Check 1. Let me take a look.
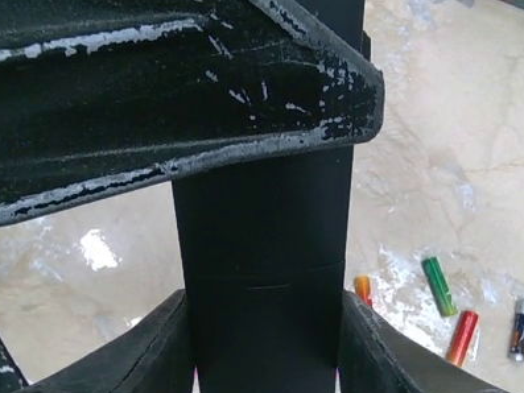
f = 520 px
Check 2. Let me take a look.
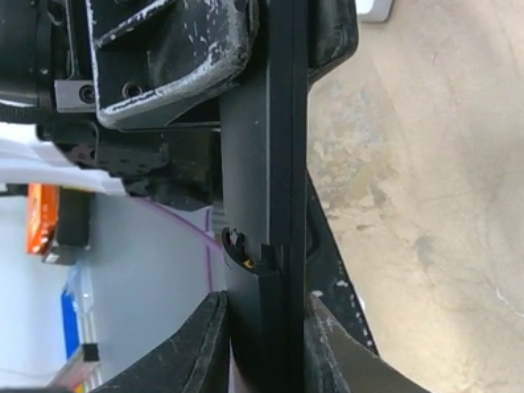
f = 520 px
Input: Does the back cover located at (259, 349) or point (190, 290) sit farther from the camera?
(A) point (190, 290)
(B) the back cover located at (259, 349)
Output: A
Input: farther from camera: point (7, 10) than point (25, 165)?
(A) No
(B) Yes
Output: A
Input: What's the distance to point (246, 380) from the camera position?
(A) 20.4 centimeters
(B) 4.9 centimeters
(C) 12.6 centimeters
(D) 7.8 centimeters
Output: C
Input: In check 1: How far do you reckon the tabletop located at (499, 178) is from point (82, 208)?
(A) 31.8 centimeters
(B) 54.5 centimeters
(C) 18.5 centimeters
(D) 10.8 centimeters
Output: A
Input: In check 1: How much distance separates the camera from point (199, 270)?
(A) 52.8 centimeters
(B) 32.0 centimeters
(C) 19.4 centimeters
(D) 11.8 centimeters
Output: D
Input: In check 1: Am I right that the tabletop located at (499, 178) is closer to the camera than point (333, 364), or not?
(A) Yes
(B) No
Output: B
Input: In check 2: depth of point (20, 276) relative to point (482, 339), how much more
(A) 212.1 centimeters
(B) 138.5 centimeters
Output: A
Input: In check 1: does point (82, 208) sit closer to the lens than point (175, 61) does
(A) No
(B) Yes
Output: A
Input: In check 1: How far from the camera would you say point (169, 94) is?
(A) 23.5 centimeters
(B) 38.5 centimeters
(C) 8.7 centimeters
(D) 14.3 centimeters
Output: C
